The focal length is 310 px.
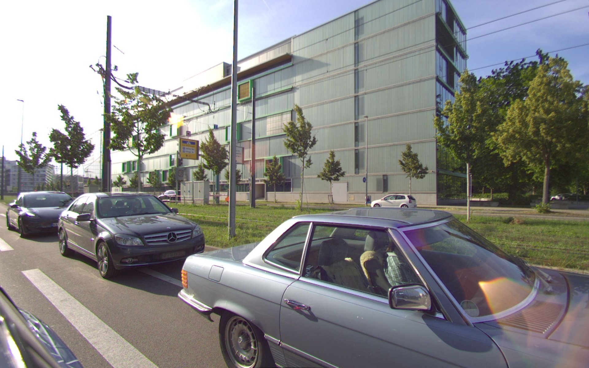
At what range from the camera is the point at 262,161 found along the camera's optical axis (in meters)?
54.1

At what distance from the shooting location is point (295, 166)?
49039 millimetres

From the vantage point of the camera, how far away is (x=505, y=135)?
2331 centimetres

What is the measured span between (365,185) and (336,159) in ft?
19.4

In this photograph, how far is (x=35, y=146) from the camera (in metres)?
27.5

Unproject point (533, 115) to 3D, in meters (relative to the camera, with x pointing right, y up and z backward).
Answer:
(17.08, 4.58, -21.42)

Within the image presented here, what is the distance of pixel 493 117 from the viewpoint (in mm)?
13588

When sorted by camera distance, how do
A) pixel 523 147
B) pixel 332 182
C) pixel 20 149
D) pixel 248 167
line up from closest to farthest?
pixel 523 147 < pixel 20 149 < pixel 332 182 < pixel 248 167

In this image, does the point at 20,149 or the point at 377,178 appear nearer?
the point at 20,149

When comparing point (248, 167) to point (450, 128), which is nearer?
point (450, 128)

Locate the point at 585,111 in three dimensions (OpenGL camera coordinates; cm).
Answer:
(2001, 474, -2074)

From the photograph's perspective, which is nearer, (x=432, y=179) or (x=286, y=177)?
(x=432, y=179)

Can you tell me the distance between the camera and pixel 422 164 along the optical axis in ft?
100

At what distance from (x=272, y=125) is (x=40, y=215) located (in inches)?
1737

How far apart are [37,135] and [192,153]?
1430cm

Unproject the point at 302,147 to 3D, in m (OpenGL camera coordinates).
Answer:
(0.80, 2.24, -19.99)

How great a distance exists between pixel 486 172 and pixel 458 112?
2660 centimetres

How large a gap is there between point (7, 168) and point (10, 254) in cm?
6219

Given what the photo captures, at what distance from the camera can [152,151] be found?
12.5 m

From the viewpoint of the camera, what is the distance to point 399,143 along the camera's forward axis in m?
37.8

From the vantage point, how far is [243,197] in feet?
187

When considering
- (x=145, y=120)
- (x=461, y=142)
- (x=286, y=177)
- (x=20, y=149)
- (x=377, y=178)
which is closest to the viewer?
(x=145, y=120)

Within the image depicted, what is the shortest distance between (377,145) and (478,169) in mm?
11744
